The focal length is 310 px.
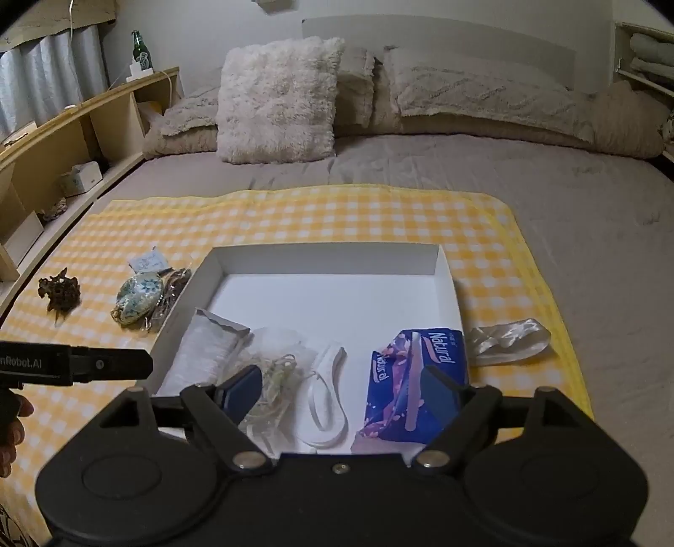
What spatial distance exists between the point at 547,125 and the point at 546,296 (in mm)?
740

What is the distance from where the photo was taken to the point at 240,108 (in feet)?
2.319

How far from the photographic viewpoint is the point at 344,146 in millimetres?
803

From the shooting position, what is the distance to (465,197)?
21.89 inches

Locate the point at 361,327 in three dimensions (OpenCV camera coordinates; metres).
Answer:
(0.019, 0.041, 0.361)

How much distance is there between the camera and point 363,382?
306mm

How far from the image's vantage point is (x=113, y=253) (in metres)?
0.517

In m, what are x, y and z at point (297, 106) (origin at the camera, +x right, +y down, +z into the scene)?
(-0.119, -0.464, 0.678)

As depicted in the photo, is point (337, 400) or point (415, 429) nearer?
point (415, 429)

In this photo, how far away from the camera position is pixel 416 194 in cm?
57.3

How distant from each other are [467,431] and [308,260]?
0.373 meters

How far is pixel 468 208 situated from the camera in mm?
531

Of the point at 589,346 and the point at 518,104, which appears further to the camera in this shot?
the point at 518,104

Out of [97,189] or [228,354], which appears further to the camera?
[97,189]

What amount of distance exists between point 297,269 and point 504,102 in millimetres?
835

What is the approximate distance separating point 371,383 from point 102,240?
67.1 centimetres

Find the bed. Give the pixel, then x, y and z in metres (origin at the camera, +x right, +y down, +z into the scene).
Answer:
[548, 189], at (0.465, -0.237, 0.580)

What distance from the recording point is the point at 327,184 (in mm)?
628
